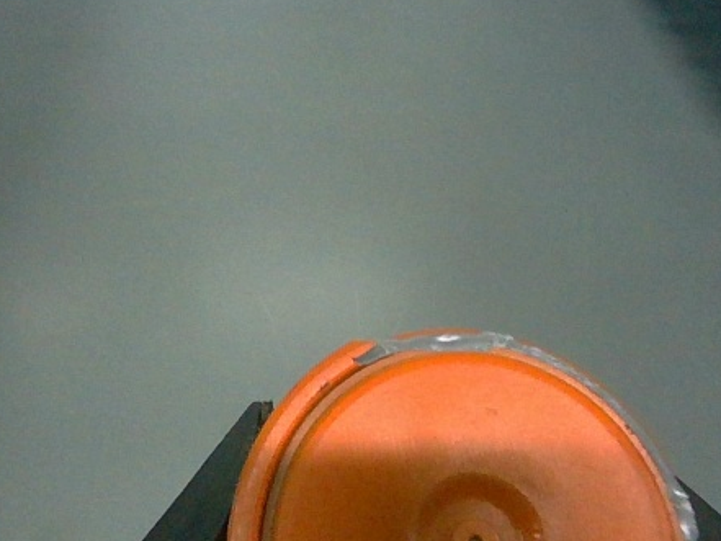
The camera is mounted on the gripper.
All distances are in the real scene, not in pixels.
Measured point to point, the spot at (592, 440) and the spot at (349, 518) are 3 centimeters apart.
As the crow flies, the spot at (573, 402) to the spot at (362, 394) is 2 centimeters.
Looking through the camera, the orange cap seen at (470, 505) is about 6 centimeters away.
Seen from the camera, the spot at (600, 425) lies at a depth of 7 centimeters.
The spot at (600, 425) lies at a distance from the spot at (422, 435) of about 2 centimeters.
The spot at (422, 435) is at a depth of 7 centimeters.
Measured from the camera, the spot at (584, 396) is 7 centimeters away.
